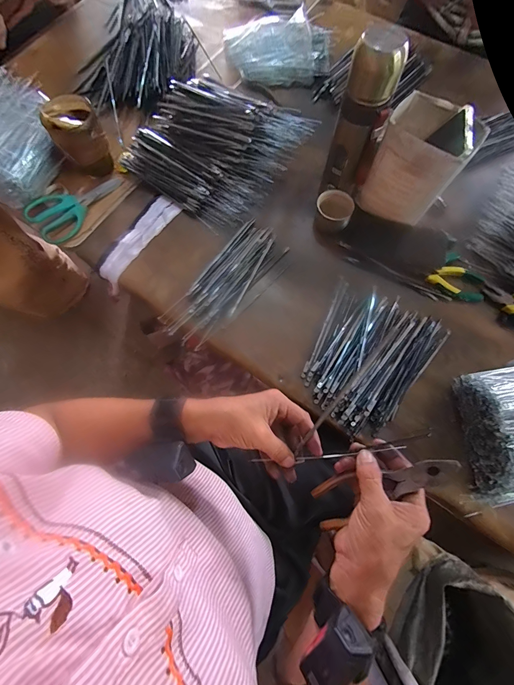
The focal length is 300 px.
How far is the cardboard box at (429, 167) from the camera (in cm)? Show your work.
Edge pixels: (455, 104), (372, 215)
Actual span ~ 22.6 cm
Apparent span = sqrt((455 - 372)**2 + (215 - 104)**2) = 139 px
Distance = focal length * actual span / apparent span = 300 * 22.6 / 139 = 48.8 cm
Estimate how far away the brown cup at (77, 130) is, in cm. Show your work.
Edge pixels: (58, 96), (99, 177)
Actual span ~ 16.6 cm
Apparent span = sqrt((99 - 58)**2 + (177 - 96)**2) = 91 px
Distance = focal length * actual span / apparent span = 300 * 16.6 / 91 = 54.7 cm
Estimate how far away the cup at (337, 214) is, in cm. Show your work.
Edge pixels: (332, 189), (332, 234)
Actual span ~ 7.9 cm
Apparent span = 234 - 189 = 45 px
Distance = focal length * actual span / apparent span = 300 * 7.9 / 45 = 52.7 cm
